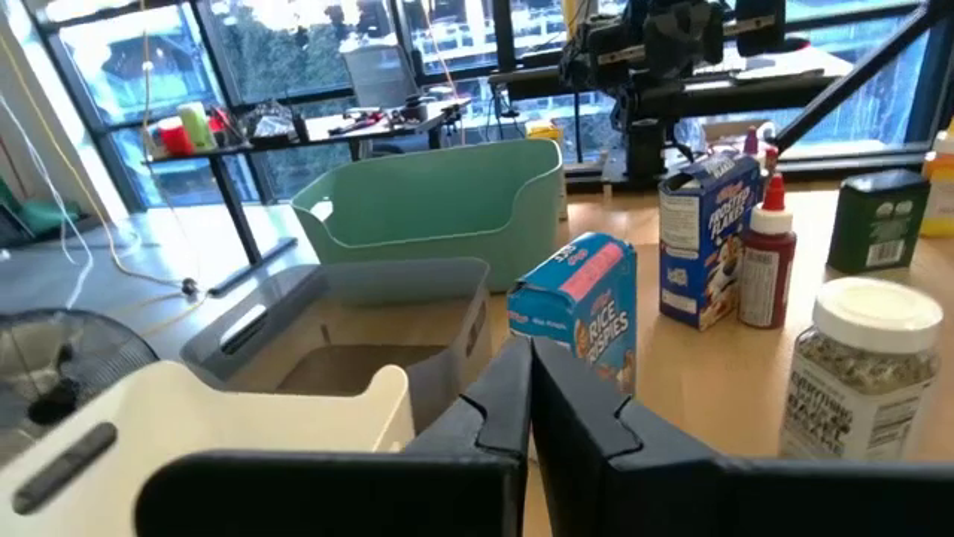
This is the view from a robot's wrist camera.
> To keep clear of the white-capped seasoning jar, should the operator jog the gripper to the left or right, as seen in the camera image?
left
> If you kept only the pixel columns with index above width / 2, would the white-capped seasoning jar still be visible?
yes
